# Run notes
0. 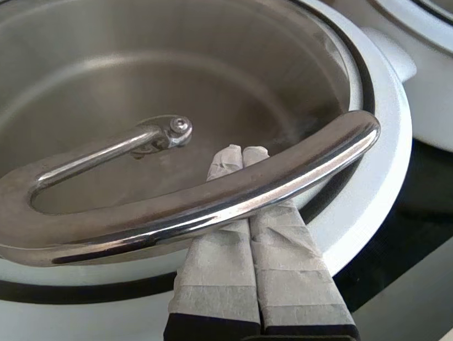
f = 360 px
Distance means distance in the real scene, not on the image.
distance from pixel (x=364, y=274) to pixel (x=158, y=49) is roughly 285 mm
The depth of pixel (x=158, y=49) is 354 mm.
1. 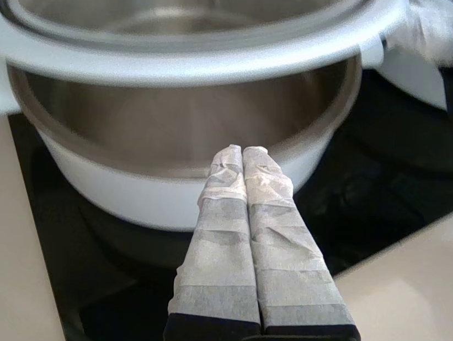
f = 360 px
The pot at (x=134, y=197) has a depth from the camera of 293 mm.
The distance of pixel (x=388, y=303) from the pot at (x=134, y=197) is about 254 mm.
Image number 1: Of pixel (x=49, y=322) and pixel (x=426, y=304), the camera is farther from pixel (x=426, y=304).
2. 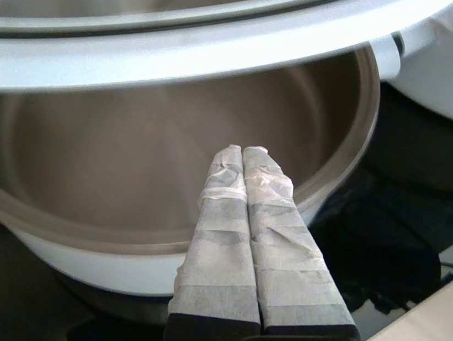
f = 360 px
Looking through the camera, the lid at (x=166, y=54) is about 113 mm away.
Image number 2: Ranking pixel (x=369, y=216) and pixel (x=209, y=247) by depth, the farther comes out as pixel (x=369, y=216).
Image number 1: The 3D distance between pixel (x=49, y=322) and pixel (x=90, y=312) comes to 34 mm.
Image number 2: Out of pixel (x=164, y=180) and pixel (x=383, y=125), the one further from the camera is pixel (x=383, y=125).
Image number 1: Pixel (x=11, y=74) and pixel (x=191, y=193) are 182 mm apart.
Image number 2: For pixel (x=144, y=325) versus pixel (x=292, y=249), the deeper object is pixel (x=144, y=325).
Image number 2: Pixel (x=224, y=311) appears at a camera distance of 76 mm.
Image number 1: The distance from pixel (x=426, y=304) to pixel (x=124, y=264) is 288 mm.
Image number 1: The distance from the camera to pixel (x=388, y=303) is 337 mm.
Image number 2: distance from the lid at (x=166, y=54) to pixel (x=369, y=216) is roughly 281 mm
